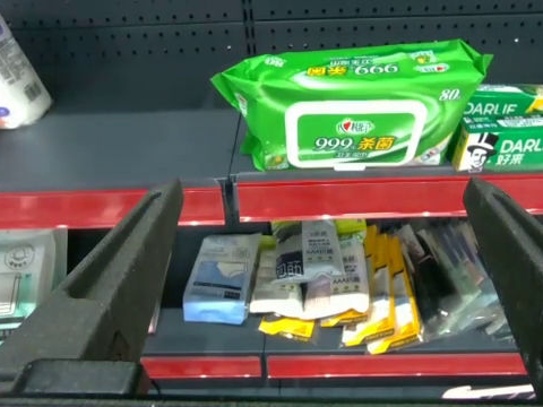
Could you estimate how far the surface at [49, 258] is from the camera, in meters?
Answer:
0.756 m
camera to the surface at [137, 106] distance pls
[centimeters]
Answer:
50.0 cm
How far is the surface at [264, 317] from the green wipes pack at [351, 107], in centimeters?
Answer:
53.5 cm
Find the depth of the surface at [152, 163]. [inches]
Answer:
16.1 in
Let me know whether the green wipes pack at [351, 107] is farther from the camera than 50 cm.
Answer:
nope
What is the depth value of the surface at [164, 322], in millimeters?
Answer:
738 mm
